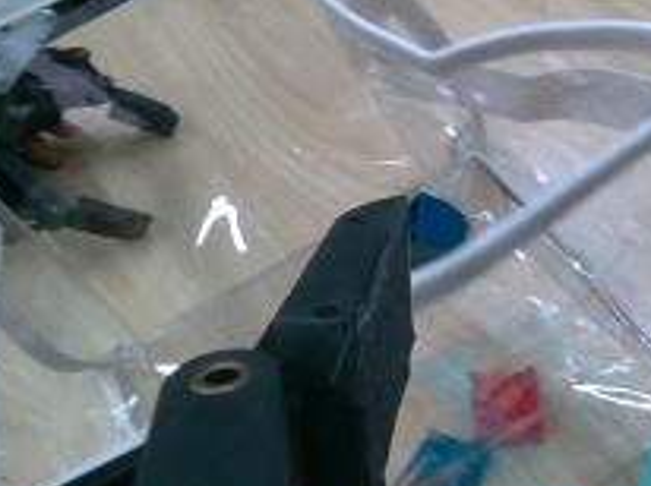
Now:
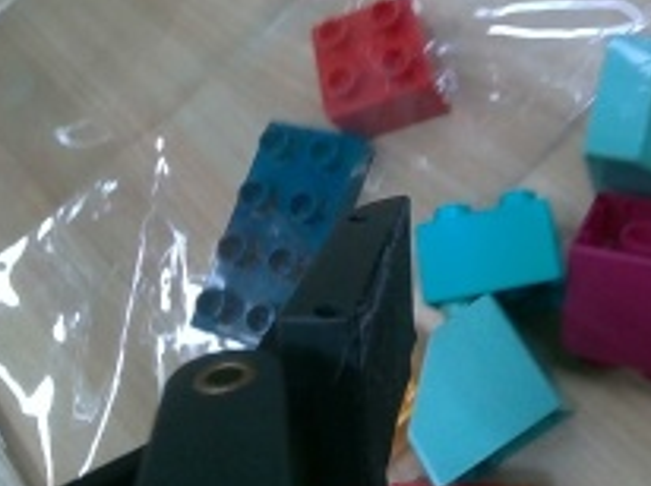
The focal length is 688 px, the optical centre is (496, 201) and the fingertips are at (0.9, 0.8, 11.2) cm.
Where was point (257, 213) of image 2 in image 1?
out of view
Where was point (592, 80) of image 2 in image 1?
[634, 441]
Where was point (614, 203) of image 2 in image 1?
out of view
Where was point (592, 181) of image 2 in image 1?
out of view
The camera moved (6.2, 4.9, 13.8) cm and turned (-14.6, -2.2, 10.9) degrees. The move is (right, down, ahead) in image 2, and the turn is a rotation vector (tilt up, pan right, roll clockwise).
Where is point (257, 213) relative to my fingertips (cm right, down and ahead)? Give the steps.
In image 1: out of view, so can't triangulate
Depth by eye ≈ 19.0 cm
Right of the camera = (x - centre x) * depth / focal length = (257 - 496) * 19.0 / 688 = -6.6 cm
Down from the camera = (y - centre y) * depth / focal length = (213 - 201) * 19.0 / 688 = 0.3 cm
From the fingertips = (right, down, depth) - fingertips = (-6.6, 0.3, 19.0) - (0.9, 0.8, 11.2) = (-7.5, -0.5, 7.8) cm
Would closing now pinch that exact spot? no
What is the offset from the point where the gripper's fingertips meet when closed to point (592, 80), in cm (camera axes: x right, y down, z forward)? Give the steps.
In image 1: (634, 441)
Lens distortion: small
Without the rotation = (634, 441) rotated by (14.6, 2.2, -10.9) degrees = (679, 228)
Parallax in y = 228 - 80 = 148 px
Pixels from centre = 228 - 201 = 27 px
Depth = (focal length * move down - pixels from centre * move ahead) / parallax = (688 * 4.9 - 27 * 13.8) / 148 = (3371.2 - 372.6) / 148 = 2998.6 / 148 = 20.3 cm
Right of the camera = (x - centre x) * depth / focal length = (592 - 496) * 20.3 / 688 = 2.8 cm
Down from the camera = (y - centre y) * depth / focal length = (80 - 201) * 20.3 / 688 = -3.6 cm
From the fingertips = (right, down, depth) - fingertips = (2.8, -3.6, 20.3) - (0.9, 0.8, 11.2) = (1.9, -4.4, 9.1) cm
Would closing now pinch that exact spot? no
